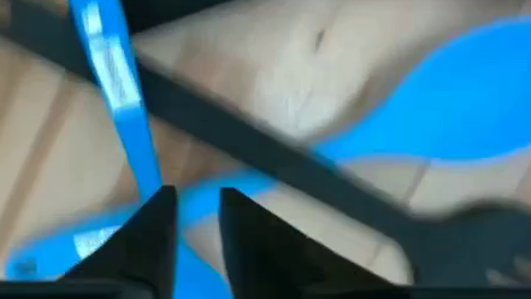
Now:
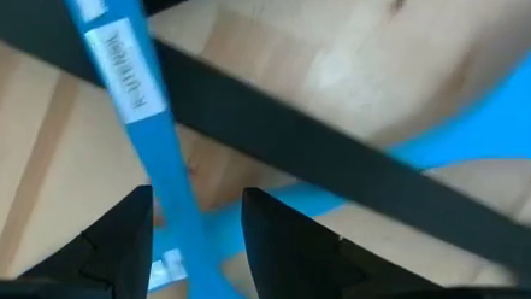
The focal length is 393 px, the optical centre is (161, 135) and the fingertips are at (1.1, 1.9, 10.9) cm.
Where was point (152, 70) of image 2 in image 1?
[133, 75]
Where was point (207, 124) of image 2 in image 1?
[173, 117]
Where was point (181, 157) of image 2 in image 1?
[153, 142]
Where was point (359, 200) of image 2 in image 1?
[286, 181]
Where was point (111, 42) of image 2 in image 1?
[104, 52]
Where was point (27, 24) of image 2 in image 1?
[42, 37]
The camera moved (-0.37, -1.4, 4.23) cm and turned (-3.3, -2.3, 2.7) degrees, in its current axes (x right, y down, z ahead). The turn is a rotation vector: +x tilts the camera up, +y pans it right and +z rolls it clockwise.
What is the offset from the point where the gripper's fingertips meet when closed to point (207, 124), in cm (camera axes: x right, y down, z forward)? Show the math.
Match in image 1: (173, 117)
Lens distortion: small
Corrected for the turn = (173, 117) rotated by (3.3, 2.3, -2.7) degrees = (188, 93)
Disparity in y = 93 − 124 = -31 px
Pixels from centre = 93 − 135 = -42 px
Depth = (focal length × move down − pixels from centre × move ahead) / disparity = (393 × (-1.4) − (-42) × 4.23) / (-31) = (-550.2 − (-177.66)) / (-31) = -372.54 / (-31) = 12.0 cm
Right of the camera = (x − centre x) × depth / focal length = (207 − 161) × 12.0 / 393 = 1.4 cm
Down from the camera = (y − centre y) × depth / focal length = (124 − 135) × 12.0 / 393 = -0.3 cm
Offset = (right, down, depth) − fingertips = (1.4, -0.3, 12.0) − (1.1, 1.9, 10.9) = (0.3, -2.2, 1.1) cm
Between the fingers? no
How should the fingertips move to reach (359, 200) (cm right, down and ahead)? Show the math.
Match in image 1: (286, 181)
Lens distortion: small
Corrected for the turn = (286, 181) rotated by (3.3, 2.3, -2.7) degrees = (304, 152)
Disparity in x = 304 − 359 = -55 px
Pixels from centre = 304 − 161 = 143 px
Depth = (focal length × move right − pixels from centre × move ahead) / disparity = (393 × (-0.37) − 143 × 4.23) / (-55) = (-145.41 − 604.89) / (-55) = -750.3 / (-55) = 13.6 cm
Right of the camera = (x − centre x) × depth / focal length = (359 − 161) × 13.6 / 393 = 6.9 cm
Down from the camera = (y − centre y) × depth / focal length = (200 − 135) × 13.6 / 393 = 2.2 cm
Offset = (right, down, depth) − fingertips = (6.9, 2.2, 13.6) − (1.1, 1.9, 10.9) = (5.8, 0.3, 2.7) cm
Between the fingers? no
